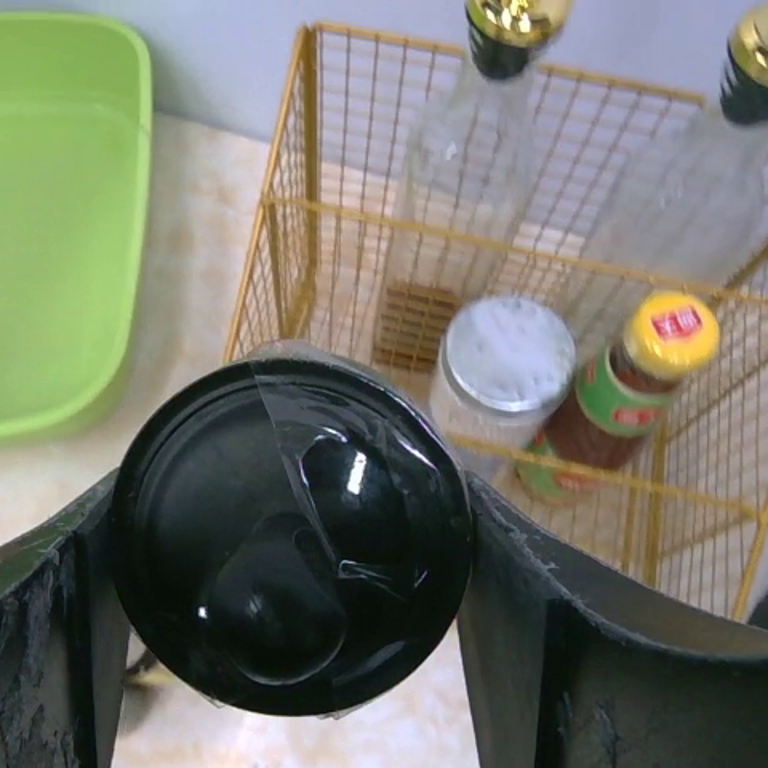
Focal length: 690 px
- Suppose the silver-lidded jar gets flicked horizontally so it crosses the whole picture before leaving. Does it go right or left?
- Left.
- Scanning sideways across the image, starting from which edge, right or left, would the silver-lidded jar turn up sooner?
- Right.
